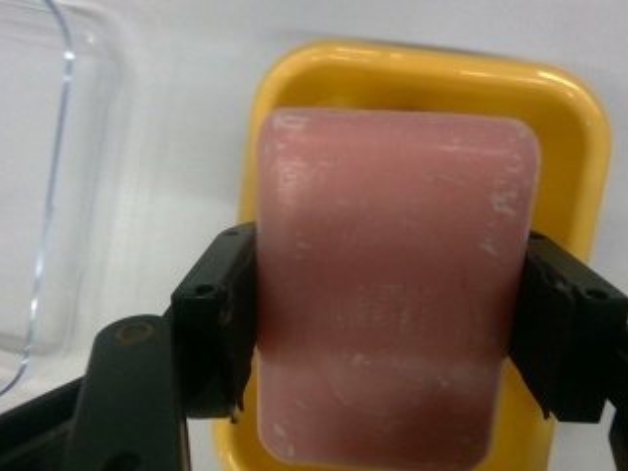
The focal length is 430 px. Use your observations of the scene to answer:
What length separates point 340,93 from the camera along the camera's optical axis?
4.67 inches

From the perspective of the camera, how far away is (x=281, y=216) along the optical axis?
2.65 inches

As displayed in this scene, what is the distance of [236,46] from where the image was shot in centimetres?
14.8

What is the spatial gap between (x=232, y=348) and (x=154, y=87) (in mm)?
119

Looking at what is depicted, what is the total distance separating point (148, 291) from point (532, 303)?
0.438 ft

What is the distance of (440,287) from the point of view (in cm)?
6.8

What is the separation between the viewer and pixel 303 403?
7.5 cm

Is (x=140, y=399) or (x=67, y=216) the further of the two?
(x=67, y=216)

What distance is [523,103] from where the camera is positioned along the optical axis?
108mm

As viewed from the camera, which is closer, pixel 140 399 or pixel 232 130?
pixel 140 399

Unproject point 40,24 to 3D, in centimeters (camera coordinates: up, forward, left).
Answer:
(7.6, 15.7, 9.8)

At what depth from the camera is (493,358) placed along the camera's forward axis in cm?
7.2

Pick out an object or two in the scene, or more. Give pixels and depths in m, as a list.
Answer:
- pink soap (395,265): 0.067 m
- yellow dish (574,126): 0.103 m

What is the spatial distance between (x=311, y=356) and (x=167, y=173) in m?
0.106

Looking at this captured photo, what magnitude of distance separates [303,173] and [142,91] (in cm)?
11.5

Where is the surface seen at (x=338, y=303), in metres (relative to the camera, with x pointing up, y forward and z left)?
(-0.011, 0.069, -0.004)

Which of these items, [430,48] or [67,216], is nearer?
[430,48]

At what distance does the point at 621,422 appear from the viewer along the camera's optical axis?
6.2cm
